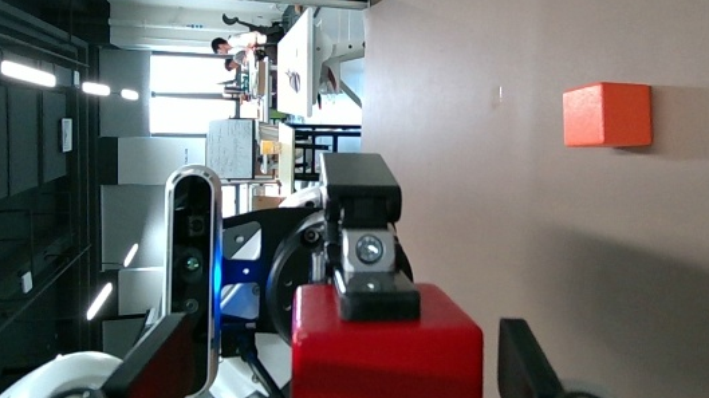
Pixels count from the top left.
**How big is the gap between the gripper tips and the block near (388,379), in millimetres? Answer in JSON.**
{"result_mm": 20}

